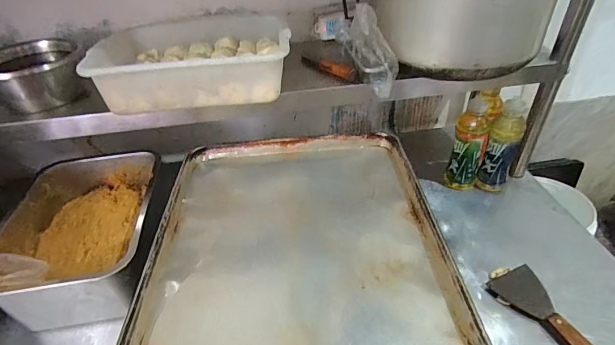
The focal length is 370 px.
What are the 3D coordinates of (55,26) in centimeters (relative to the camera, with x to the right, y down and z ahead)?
(-58.9, -34.3, 86.6)

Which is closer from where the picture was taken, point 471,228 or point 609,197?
point 471,228

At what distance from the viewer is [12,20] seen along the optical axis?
0.810m

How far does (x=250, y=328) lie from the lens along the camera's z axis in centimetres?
44.8

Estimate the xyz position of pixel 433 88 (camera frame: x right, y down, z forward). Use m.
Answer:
(0.367, -0.245, 1.076)

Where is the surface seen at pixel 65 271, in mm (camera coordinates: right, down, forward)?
(-466, 191, 712)

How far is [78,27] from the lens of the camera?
869 millimetres

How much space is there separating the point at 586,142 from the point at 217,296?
1361mm

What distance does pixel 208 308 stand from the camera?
1.534 ft

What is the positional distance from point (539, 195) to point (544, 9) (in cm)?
42.6

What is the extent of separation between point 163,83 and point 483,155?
2.287 ft

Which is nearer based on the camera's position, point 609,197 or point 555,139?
point 555,139

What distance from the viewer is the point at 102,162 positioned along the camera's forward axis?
33.61 inches

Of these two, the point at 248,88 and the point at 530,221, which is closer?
the point at 248,88

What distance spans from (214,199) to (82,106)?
0.372 m

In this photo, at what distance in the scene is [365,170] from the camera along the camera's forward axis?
68.4 centimetres

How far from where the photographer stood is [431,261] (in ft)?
1.670

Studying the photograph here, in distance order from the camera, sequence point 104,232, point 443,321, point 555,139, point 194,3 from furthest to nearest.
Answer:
point 555,139
point 194,3
point 104,232
point 443,321

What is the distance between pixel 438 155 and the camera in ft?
3.367

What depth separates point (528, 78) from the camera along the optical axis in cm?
78.9

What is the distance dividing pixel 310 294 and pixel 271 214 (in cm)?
15.7

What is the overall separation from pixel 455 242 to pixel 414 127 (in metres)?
0.476

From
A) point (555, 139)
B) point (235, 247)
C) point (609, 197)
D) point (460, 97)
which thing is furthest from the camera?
point (609, 197)
